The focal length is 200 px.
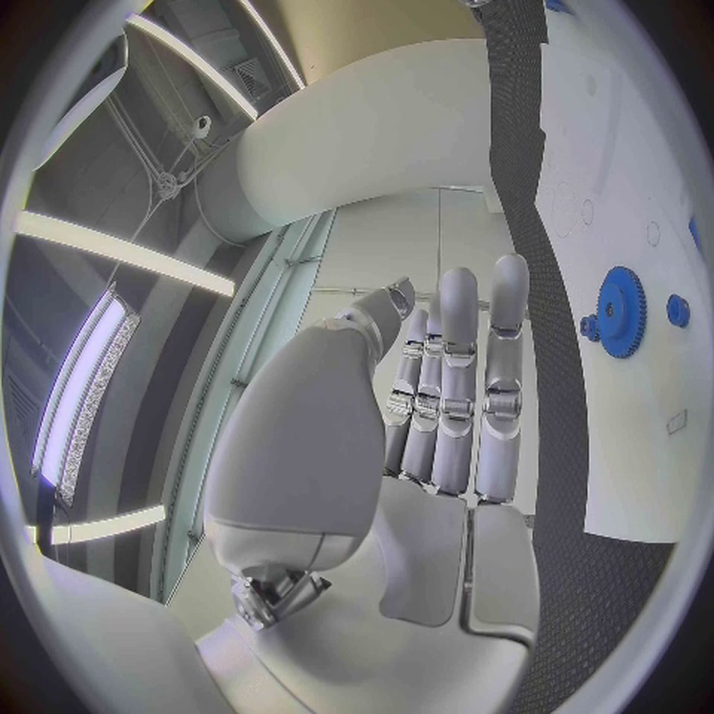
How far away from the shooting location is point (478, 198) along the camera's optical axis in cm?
119.2

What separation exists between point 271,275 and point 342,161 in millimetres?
1179

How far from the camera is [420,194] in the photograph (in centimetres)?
136.2

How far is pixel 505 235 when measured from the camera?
104.9cm

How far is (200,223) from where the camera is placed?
4.024 ft

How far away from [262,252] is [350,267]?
0.88 meters

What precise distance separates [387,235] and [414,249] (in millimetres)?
227

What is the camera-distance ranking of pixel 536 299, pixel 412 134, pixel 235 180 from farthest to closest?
pixel 235 180
pixel 412 134
pixel 536 299

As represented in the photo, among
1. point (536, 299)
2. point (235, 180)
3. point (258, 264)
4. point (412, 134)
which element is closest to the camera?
point (536, 299)

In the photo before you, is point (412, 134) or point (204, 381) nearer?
point (412, 134)

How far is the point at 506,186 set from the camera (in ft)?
1.11

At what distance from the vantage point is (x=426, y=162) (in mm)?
760

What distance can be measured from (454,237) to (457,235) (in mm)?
25

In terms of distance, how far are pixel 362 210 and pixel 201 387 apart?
5.847ft

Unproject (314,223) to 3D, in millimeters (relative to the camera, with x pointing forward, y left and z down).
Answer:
(1928, 486, -1139)

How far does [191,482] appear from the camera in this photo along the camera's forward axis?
131.0 cm

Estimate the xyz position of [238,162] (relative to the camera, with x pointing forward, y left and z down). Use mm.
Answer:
(962, 811, -1043)

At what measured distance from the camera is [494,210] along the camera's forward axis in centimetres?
108.6

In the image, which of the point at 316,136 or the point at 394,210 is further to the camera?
the point at 394,210

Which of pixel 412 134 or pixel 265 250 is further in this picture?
pixel 265 250

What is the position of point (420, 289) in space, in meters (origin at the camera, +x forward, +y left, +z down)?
(1.107, -0.343, -0.318)

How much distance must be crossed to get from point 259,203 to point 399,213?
1.02 meters

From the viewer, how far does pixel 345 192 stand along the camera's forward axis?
1.00m
